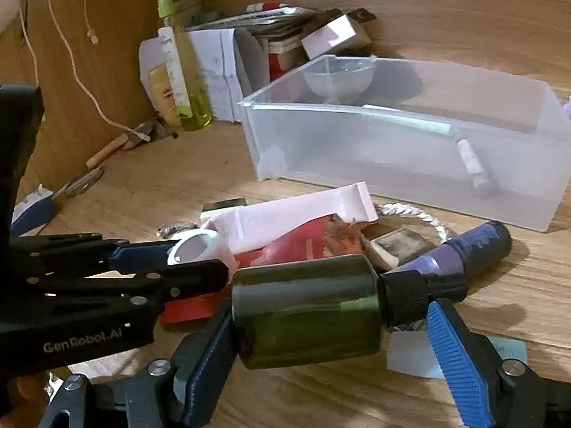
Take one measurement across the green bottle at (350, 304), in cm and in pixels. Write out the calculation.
True size ≈ 3.8 cm
Opposite edges: (344, 255), (357, 356)
Size in the image = √((357 - 344)² + (356 - 255)²) = 102 px
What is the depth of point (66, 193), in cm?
33.5
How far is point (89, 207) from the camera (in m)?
0.299
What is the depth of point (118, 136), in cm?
41.7
